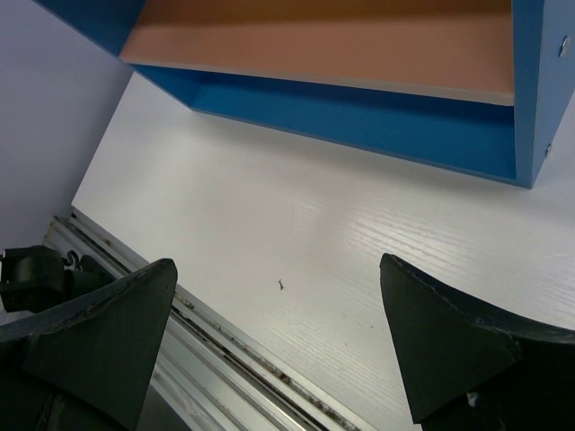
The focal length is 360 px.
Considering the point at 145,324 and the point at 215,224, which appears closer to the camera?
the point at 145,324

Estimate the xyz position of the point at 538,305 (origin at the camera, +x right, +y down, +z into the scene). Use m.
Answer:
(0.194, 0.068, 0.273)

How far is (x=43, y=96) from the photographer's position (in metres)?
0.68

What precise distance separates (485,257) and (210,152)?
395 millimetres

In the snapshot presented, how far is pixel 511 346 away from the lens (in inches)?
2.40

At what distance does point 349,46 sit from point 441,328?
9.21 inches

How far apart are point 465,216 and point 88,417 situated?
31.8 centimetres

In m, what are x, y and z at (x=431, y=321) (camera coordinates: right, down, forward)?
(0.038, 0.028, 0.095)

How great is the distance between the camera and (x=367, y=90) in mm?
403

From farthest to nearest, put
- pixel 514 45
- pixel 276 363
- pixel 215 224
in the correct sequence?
pixel 215 224 → pixel 276 363 → pixel 514 45

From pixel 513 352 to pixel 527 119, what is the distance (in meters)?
0.19

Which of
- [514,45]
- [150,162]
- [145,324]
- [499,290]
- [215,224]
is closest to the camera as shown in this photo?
[145,324]

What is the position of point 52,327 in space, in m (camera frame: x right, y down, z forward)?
(-0.052, 0.024, 0.077)

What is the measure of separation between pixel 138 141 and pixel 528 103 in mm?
625

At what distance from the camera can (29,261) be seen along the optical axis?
47.5cm

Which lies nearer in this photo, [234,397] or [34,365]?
[34,365]

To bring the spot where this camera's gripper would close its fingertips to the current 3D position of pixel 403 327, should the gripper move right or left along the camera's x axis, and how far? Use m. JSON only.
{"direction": "right", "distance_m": 0.043}

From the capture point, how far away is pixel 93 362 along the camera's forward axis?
8.7 cm

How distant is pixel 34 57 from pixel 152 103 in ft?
0.75

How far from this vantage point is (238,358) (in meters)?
0.41

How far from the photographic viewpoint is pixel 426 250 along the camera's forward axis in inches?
13.01

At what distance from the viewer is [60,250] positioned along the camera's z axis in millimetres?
702

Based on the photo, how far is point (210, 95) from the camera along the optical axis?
0.56 m

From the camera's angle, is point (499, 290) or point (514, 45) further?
point (499, 290)

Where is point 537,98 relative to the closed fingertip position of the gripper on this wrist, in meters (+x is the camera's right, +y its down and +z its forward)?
(0.137, -0.083, 0.037)

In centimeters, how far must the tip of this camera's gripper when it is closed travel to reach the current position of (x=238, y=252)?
31.0

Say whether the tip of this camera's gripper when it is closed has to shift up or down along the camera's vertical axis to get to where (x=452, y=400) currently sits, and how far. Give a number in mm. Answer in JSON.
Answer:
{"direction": "down", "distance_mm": 24}
